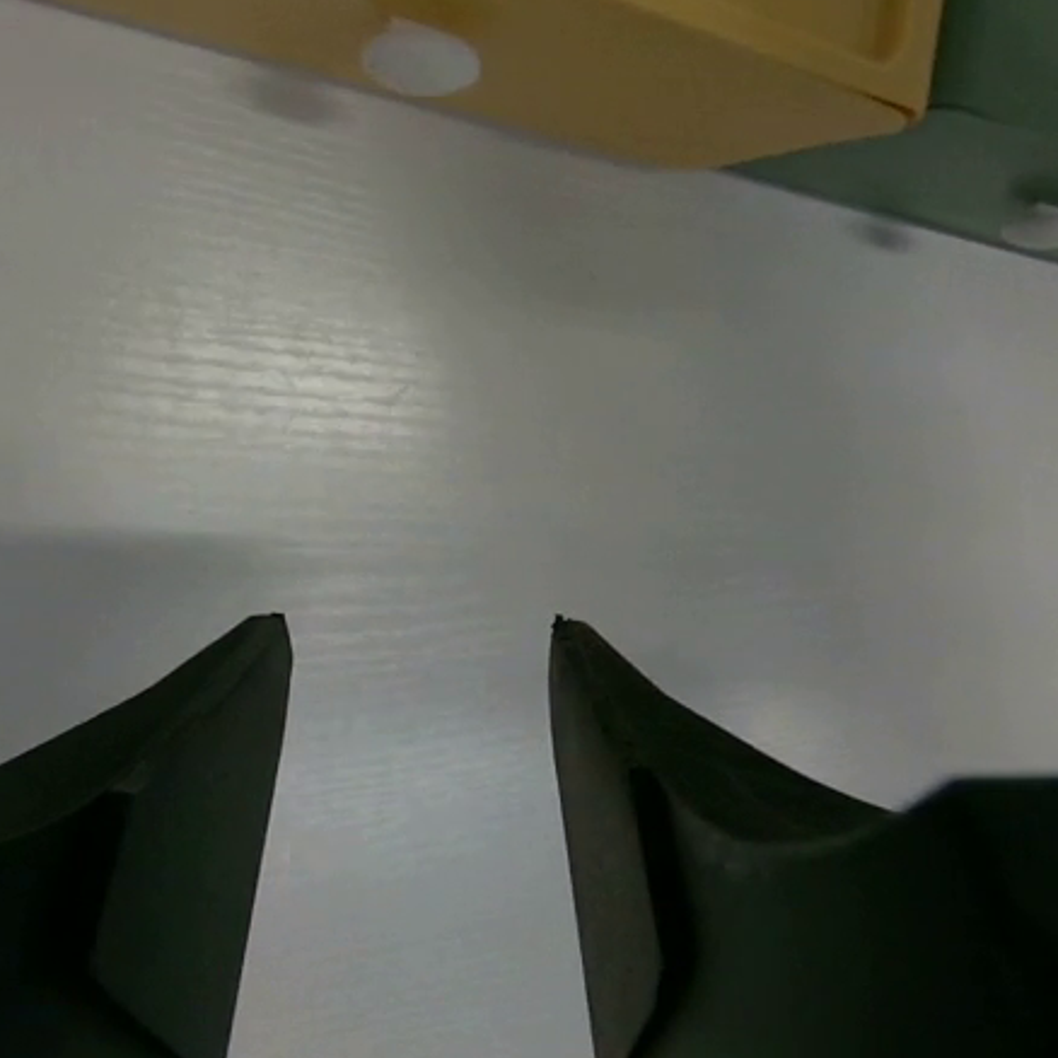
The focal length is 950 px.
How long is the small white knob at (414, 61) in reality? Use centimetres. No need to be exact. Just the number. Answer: 2
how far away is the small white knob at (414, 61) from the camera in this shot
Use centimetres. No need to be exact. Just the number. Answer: 17
